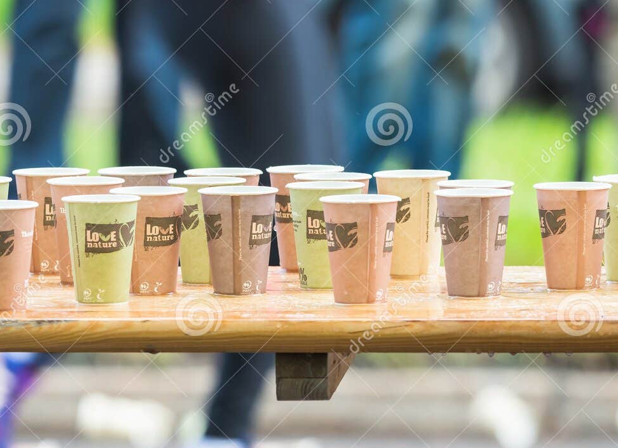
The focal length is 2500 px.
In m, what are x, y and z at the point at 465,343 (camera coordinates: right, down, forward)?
(0.23, 0.17, 3.65)

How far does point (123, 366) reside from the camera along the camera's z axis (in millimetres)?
8596

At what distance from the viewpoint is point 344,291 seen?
395 centimetres

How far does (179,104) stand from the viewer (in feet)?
25.9

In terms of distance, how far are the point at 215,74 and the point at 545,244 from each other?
373 cm

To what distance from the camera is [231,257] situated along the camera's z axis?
4.10m

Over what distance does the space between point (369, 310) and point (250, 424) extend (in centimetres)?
401

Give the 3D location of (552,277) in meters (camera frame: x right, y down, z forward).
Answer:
(0.40, 0.09, 4.15)

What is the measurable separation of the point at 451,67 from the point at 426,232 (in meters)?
3.88

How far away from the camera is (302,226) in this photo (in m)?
4.20

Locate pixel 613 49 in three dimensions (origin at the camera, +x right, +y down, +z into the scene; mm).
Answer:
(998, -569, 8188)

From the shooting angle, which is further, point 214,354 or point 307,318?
point 214,354

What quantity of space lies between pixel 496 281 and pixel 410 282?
0.32m

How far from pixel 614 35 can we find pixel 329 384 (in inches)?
182

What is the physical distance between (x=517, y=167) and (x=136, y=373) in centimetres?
153

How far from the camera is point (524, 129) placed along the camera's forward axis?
8240mm

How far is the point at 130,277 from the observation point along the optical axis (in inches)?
158

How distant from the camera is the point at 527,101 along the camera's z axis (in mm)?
8225

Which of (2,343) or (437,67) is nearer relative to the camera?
(2,343)

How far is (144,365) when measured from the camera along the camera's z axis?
8.56m
